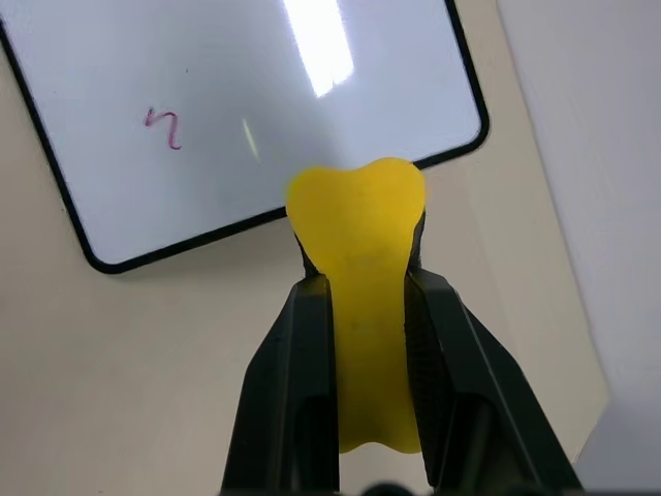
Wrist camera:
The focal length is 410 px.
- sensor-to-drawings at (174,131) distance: 189 mm
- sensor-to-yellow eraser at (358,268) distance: 91 mm
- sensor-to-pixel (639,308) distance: 351 mm
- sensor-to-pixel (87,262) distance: 199 mm
